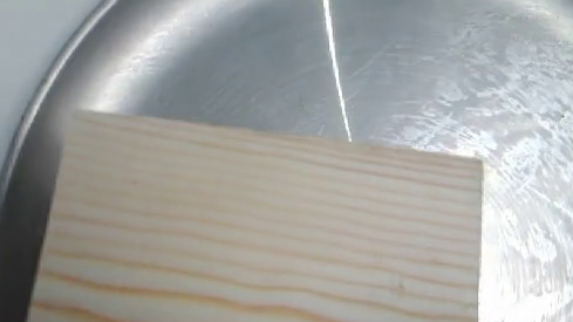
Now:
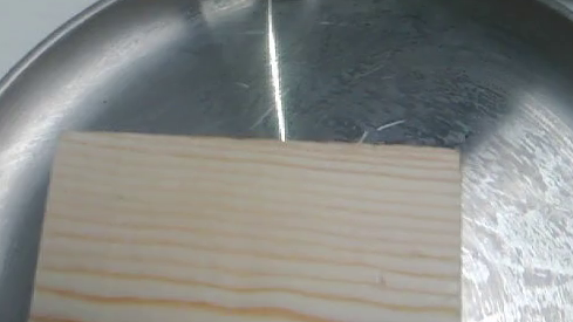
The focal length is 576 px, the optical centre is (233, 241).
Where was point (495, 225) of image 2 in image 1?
[571, 209]
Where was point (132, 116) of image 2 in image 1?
[233, 48]
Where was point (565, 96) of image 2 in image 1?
out of view
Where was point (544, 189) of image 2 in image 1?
out of view
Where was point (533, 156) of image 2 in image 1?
out of view
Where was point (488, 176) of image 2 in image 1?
out of view
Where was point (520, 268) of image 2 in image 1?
out of view
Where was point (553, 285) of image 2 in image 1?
out of view
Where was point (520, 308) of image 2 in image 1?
out of view
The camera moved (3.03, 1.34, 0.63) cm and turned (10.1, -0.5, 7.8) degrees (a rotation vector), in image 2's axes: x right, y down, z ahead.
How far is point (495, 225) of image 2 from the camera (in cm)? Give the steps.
In image 1: (571, 209)
Lens distortion: small
Without the rotation = (571, 209) rotated by (-10.1, 0.5, -7.8) degrees = (577, 264)
Parallax in x = 577 - 495 = 82 px
Pixels from centre = 577 - 233 = 344 px
Depth = (focal length × move right - pixels from centre × move ahead) / parallax = (576 × 3.03 - 344 × 0.63) / 82 = (1745.28 - 216.72) / 82 = 1528.56 / 82 = 18.6 cm
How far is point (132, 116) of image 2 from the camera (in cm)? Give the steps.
In image 1: (233, 48)
Lens distortion: small
Without the rotation = (233, 48) rotated by (-10.1, 0.5, -7.8) degrees = (220, 157)
Parallax in x = 220 - 132 = 88 px
Pixels from centre = 220 - 233 = -13 px
Depth = (focal length × move right - pixels from centre × move ahead) / parallax = (576 × 3.03 - (-13) × 0.63) / 88 = (1745.28 - (-8.19)) / 88 = 1753.47 / 88 = 19.9 cm
